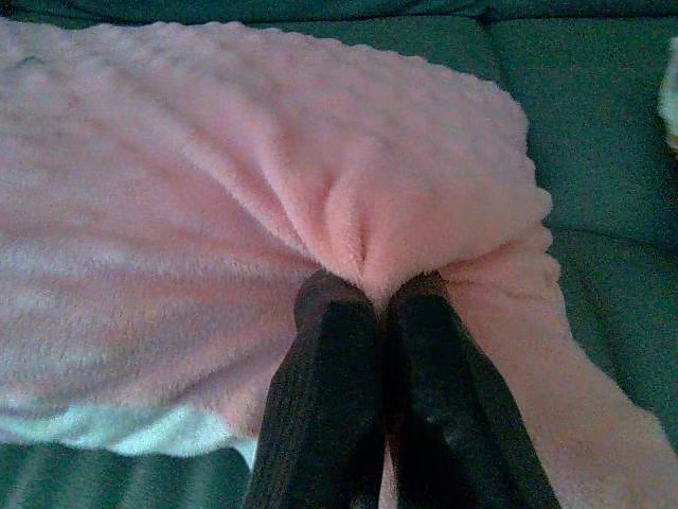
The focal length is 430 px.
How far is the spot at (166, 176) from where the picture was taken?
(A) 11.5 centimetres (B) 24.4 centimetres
A
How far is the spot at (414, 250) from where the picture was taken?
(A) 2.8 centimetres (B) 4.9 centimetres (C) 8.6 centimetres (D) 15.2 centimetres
C
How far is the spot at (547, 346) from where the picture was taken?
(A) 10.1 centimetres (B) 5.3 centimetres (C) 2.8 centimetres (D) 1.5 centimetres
A
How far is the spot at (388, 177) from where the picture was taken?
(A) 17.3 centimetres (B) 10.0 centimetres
B
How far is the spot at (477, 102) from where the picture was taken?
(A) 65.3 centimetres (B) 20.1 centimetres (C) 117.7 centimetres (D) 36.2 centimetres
B
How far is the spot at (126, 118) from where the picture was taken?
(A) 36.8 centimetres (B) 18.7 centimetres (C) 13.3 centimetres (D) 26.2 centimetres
C
